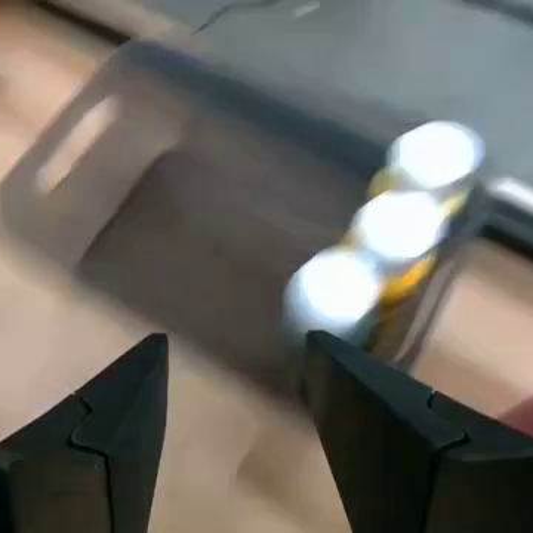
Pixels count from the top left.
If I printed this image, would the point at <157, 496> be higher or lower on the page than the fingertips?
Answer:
lower
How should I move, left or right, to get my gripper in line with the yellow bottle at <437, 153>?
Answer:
right
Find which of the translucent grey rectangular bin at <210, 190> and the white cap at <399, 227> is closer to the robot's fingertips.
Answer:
white cap
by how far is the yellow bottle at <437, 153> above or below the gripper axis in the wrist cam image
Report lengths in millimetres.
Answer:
33 up
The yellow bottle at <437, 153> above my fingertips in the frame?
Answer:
yes
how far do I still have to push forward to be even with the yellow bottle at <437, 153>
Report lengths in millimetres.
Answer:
84
